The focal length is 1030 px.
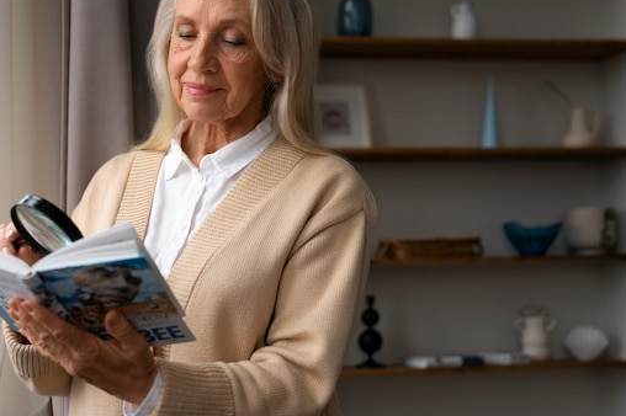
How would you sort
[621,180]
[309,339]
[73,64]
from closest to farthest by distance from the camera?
[309,339], [73,64], [621,180]

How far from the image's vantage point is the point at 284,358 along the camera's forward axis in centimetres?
157

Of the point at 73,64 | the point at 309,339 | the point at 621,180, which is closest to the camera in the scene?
the point at 309,339

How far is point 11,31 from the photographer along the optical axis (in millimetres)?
2100

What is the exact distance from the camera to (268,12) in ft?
5.42

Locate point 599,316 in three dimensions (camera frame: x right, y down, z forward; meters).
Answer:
(1.17, 0.45, 4.26)

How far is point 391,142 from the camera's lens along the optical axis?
4.15 meters

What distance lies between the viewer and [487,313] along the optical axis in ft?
13.8

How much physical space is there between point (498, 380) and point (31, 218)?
309 centimetres

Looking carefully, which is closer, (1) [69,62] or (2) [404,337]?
(1) [69,62]

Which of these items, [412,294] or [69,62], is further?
[412,294]

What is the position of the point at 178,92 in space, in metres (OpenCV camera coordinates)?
(-0.22, -0.19, 1.69)

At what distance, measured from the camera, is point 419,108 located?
4.18 metres

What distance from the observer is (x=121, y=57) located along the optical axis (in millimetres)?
2112

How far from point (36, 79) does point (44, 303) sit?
3.45 ft

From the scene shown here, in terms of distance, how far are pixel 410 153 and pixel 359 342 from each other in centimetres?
75

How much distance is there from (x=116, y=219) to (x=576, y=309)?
116 inches

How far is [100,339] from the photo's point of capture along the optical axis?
1.35 m

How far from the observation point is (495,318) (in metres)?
4.21

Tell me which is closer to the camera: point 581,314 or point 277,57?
point 277,57

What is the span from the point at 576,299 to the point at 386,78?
1.20 m

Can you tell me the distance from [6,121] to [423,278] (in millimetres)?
2392

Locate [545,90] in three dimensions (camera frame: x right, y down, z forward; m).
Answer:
(0.96, -0.48, 4.27)
